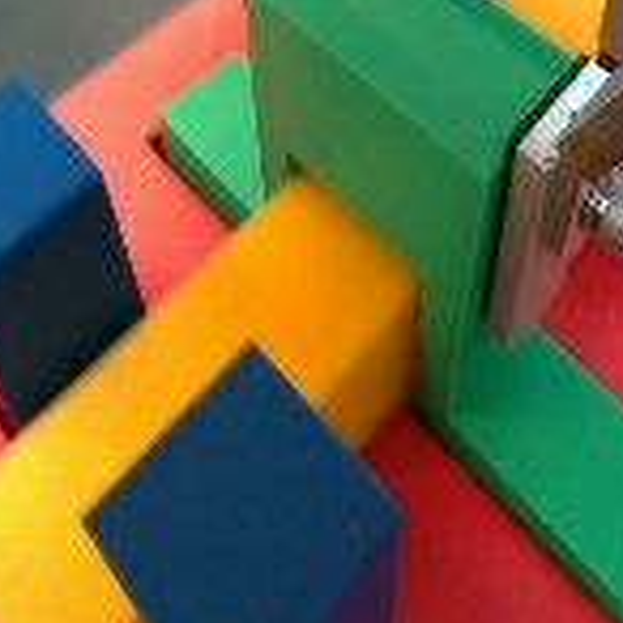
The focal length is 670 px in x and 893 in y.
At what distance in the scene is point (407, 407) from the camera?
0.155 metres

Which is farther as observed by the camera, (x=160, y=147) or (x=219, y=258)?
(x=160, y=147)

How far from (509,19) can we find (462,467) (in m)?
0.073

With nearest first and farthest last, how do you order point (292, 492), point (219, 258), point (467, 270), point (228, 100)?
1. point (292, 492)
2. point (467, 270)
3. point (219, 258)
4. point (228, 100)

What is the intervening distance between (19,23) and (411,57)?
0.888 ft

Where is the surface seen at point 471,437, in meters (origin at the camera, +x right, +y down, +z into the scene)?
(0.035, 0.021, 0.143)

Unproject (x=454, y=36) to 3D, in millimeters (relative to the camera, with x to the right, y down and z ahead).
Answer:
(26, -38, 121)

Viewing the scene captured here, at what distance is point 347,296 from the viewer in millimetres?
128

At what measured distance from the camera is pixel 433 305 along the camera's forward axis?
0.129 m

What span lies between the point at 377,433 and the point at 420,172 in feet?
0.183

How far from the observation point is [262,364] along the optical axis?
0.313 ft

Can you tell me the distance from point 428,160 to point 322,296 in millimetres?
30

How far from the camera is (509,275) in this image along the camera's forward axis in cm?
11.6

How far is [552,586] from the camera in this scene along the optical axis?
13.4cm

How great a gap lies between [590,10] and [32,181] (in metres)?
0.142

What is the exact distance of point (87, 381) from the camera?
130mm

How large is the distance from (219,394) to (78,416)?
0.045m

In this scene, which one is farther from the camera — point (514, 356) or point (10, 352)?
point (514, 356)

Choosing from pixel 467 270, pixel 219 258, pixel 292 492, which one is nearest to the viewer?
pixel 292 492

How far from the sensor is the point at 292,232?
138 mm

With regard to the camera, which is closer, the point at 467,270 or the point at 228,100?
the point at 467,270

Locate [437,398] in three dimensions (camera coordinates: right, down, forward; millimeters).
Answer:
(28, 14, 144)

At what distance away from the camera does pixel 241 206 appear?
0.584 ft
